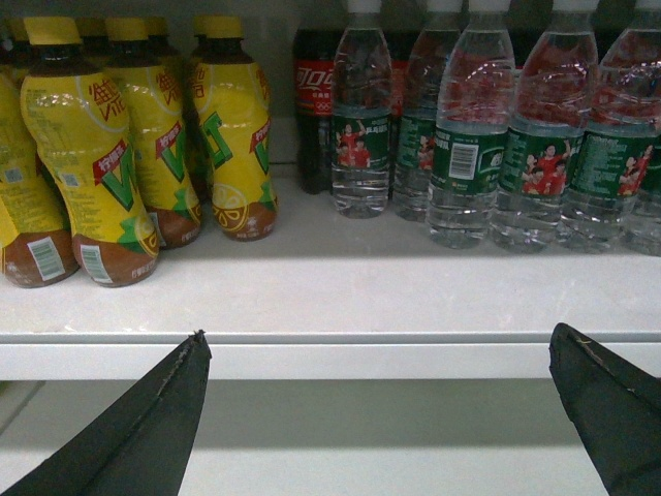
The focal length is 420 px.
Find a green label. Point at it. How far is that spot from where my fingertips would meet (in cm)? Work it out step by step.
Where the fingertips would meet: at (375, 352), depth: about 10.0 cm
Green label: at (467, 159), depth: about 36.8 cm
Ahead = object depth - fingertip depth = 36.8 - 10.0 = 26.8 cm
Right of the fingertips: about 10.5 cm
Down from the fingertips: about -11.1 cm
Straight-line distance = sqrt(ahead^2 + right^2 + down^2) = sqrt(26.8^2 + 10.5^2 + (-11.1)^2) = 30.8 cm
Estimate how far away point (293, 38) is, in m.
0.460
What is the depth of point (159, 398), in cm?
7.5
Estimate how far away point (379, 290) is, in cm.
35.9
